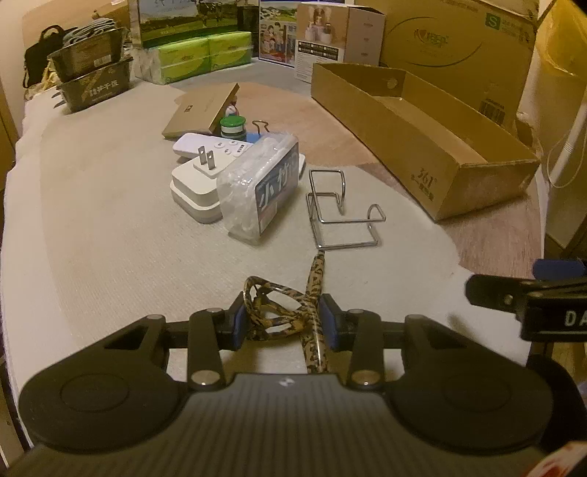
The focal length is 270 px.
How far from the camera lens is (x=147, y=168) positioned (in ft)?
0.922

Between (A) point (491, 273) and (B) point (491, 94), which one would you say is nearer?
(A) point (491, 273)

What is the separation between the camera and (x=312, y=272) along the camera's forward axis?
0.182 m

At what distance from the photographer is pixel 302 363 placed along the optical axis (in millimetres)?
150

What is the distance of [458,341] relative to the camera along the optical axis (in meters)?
0.070

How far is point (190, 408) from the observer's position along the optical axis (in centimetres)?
4.8

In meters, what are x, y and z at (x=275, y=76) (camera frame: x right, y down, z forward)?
(-0.025, -0.347, 0.539)

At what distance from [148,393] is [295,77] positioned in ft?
2.021

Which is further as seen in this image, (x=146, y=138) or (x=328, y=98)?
(x=328, y=98)

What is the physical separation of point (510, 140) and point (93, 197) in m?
0.550

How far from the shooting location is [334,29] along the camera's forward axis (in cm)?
39.7

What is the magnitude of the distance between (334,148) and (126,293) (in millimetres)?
274

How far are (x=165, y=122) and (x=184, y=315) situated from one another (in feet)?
1.062

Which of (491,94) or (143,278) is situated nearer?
(143,278)

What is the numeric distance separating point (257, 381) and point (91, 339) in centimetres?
16.1

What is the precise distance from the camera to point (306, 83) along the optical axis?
51.0 centimetres

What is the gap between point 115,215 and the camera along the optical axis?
0.229 metres

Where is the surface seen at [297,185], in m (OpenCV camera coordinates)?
(0.010, -0.044, 0.254)

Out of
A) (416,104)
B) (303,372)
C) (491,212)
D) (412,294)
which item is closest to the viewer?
(303,372)

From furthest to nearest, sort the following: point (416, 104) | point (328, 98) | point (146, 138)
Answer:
point (416, 104), point (328, 98), point (146, 138)

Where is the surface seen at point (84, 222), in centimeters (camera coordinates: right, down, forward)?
(-20.2, -0.9, 22.0)

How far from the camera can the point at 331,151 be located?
1.029 ft

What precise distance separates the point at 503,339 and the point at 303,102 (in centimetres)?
43.2
